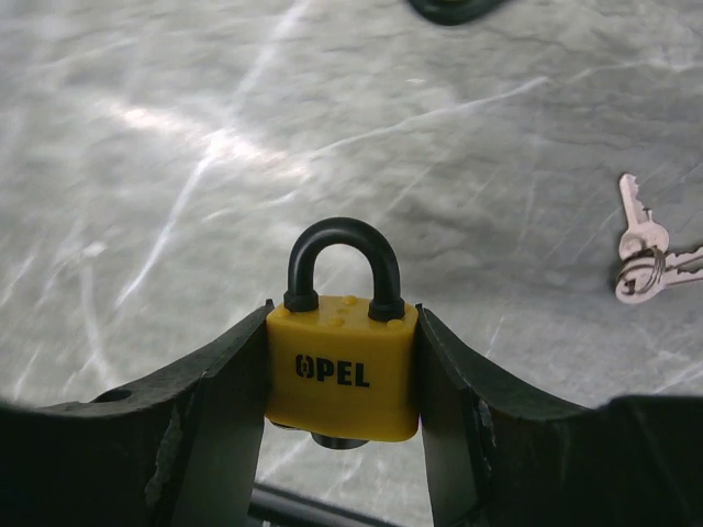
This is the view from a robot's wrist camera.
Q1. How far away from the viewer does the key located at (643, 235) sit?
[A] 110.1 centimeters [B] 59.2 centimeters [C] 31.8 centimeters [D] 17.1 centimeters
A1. D

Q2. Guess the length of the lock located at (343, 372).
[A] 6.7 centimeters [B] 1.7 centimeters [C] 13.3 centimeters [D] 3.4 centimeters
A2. A

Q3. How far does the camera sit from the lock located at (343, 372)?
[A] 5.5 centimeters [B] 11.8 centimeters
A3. B

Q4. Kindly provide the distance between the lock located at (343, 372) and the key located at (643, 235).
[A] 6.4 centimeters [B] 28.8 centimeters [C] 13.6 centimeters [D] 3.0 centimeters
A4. C

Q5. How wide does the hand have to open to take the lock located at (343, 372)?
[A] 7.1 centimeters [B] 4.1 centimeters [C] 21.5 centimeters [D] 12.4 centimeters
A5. B

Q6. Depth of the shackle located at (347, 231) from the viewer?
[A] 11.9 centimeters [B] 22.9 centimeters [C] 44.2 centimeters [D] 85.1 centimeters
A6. A

